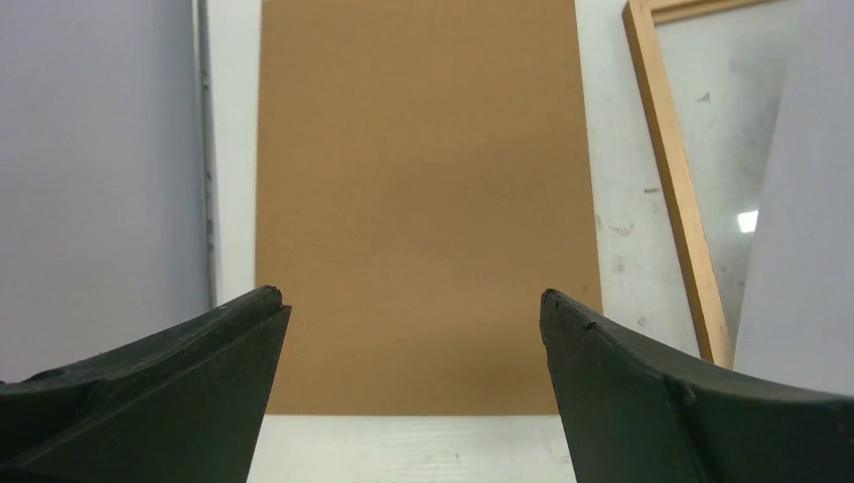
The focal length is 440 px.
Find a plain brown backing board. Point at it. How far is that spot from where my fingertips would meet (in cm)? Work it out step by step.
Where the fingertips would meet: pixel (409, 296), depth ≈ 14.9 cm
Plain brown backing board: pixel (425, 190), depth ≈ 39.1 cm
Forward = object depth - fingertip depth = 39.1 - 14.9 = 24.2 cm
Right of the fingertips ≈ 0.6 cm
Down from the fingertips ≈ -6.7 cm
Distance = √(forward² + right² + down²) = √(24.2² + 0.6² + (-6.7)²) = 25.1 cm
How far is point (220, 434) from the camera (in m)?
0.103
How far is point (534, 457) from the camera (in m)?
0.351
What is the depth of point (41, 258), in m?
0.284
